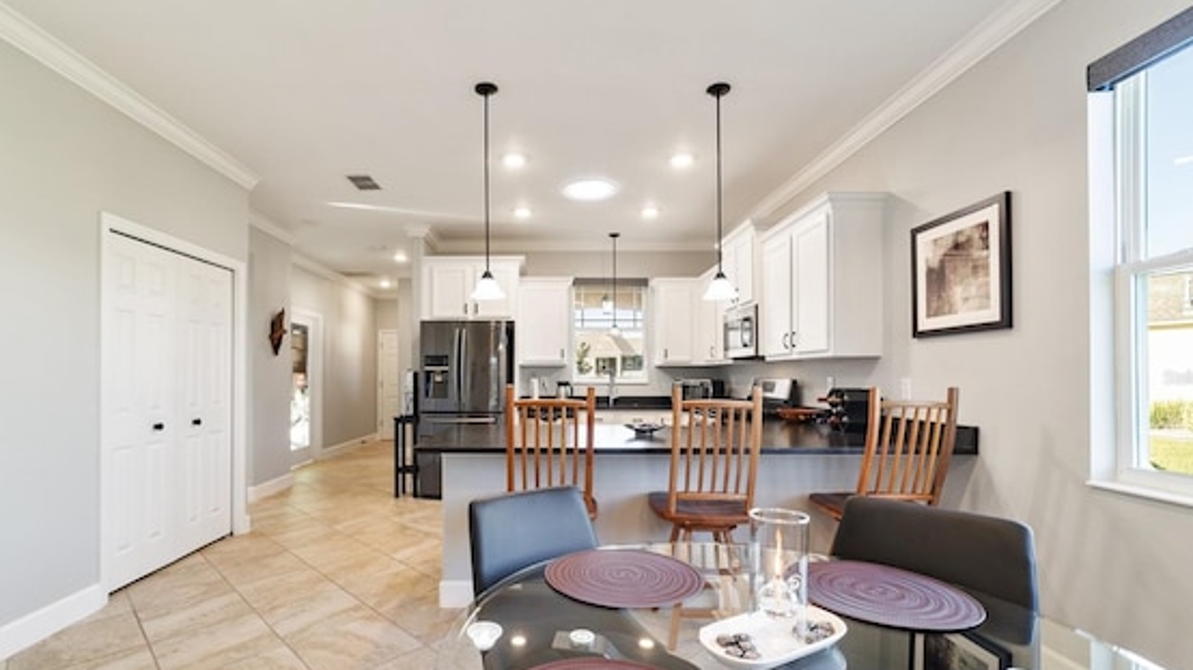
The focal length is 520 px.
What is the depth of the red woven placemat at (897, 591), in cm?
116.7
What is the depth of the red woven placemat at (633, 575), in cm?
129.0
